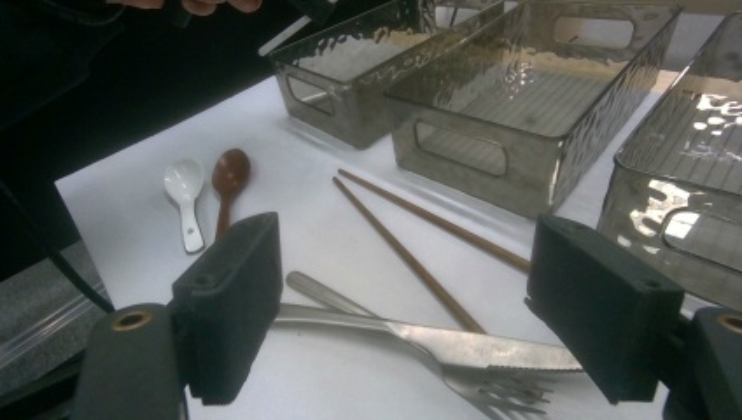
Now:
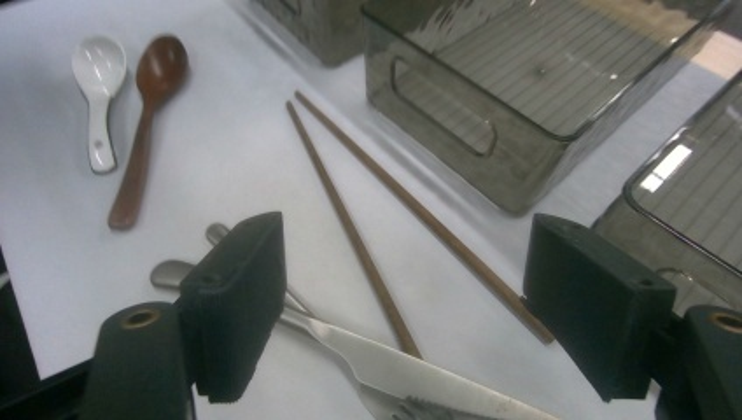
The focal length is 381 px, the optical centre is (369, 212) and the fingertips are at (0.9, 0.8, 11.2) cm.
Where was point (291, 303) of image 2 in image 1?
[364, 315]
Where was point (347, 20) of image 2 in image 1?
[371, 112]
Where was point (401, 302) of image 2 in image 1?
[463, 301]
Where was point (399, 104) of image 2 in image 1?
[424, 157]
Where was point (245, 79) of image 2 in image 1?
[297, 169]
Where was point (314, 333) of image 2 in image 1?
[392, 332]
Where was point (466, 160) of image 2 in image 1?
[489, 187]
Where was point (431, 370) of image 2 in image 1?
[502, 341]
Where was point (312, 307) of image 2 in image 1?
[386, 318]
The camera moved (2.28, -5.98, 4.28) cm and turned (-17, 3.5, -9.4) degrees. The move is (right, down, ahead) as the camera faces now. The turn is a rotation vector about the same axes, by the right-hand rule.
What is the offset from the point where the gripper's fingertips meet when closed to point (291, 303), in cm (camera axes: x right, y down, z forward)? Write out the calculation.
Match in image 1: (364, 315)
Lens distortion: small
Without the rotation = (364, 315) rotated by (17, -3.5, 9.4) degrees = (334, 196)
Disparity in y = 196 − 303 = -107 px
Pixels from centre = 196 − 212 = -16 px
Depth = (focal length × move down − pixels from centre × move ahead) ÷ disparity = (381 × (-5.98) − (-16) × 4.28) ÷ (-107) = (-2278.38 − (-68.48)) ÷ (-107) = -2209.9 ÷ (-107) = 20.7 cm
Right of the camera = (x − centre x) × depth ÷ focal length = (291 − 369) × 20.7 ÷ 381 = -4.2 cm
Down from the camera = (y − centre y) × depth ÷ focal length = (303 − 212) × 20.7 ÷ 381 = 4.9 cm
From the fingertips = (right, down, depth) − fingertips = (-4.2, 4.9, 20.7) − (0.9, 0.8, 11.2) = (-5.1, 4.1, 9.5) cm
Is that point where the fingertips would close? no
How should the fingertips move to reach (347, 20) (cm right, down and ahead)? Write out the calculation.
Match in image 1: (371, 112)
Lens distortion: small
Without the rotation = (371, 112) rotated by (17, -3.5, 9.4) degrees = (375, -23)
Disparity in y = -23 − 20 = -43 px
Pixels from centre = -23 − 212 = -235 px
Depth = (focal length × move down − pixels from centre × move ahead) ÷ disparity = (381 × (-5.98) − (-235) × 4.28) ÷ (-43) = (-2278.38 − (-1005.8)) ÷ (-43) = -1272.58 ÷ (-43) = 29.6 cm
Right of the camera = (x − centre x) × depth ÷ focal length = (347 − 369) × 29.6 ÷ 381 = -1.7 cm
Down from the camera = (y − centre y) × depth ÷ focal length = (20 − 212) × 29.6 ÷ 381 = -14.9 cm
From the fingertips = (right, down, depth) − fingertips = (-1.7, -14.9, 29.6) − (0.9, 0.8, 11.2) = (-2.6, -15.7, 18.4) cm
Is that point where the fingertips would close? no
